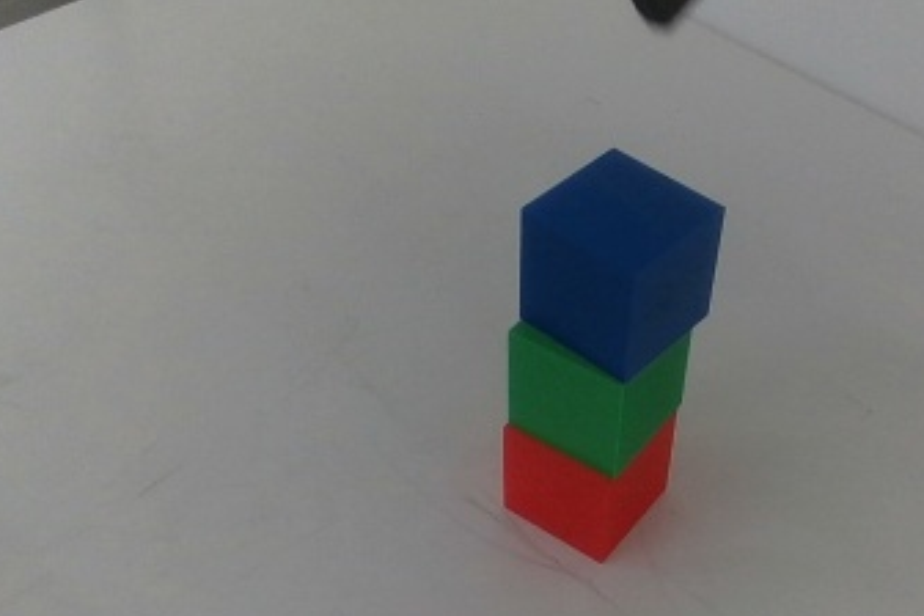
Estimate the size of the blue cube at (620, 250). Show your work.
Physical span ~ 6.8 cm
Endpoints: (569, 346), (661, 174)
Span in pixels = sqrt((661 - 569)**2 + (346 - 174)**2) = 195 px
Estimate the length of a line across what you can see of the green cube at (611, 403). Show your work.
Physical span ~ 6.4 cm
Endpoints: (510, 395), (674, 409)
Span in pixels = sqrt((674 - 510)**2 + (409 - 395)**2) = 165 px
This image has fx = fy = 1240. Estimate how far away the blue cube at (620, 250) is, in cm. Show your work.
Distance = focal length * physical span / span in pixels = 1240 * 6.8 / 195 = 43.2 cm
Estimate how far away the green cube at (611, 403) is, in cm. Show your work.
Distance = focal length * physical span / span in pixels = 1240 * 6.4 / 165 = 48.1 cm
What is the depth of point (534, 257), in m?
0.427
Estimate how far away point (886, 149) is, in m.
0.744
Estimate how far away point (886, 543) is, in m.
0.538
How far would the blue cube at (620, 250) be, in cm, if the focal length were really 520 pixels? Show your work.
Distance = focal length * physical span / span in pixels = 520 * 6.8 / 195 = 18.1 cm
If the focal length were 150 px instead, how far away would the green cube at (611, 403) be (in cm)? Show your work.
Distance = focal length * physical span / span in pixels = 150 * 6.4 / 165 = 5.8 cm
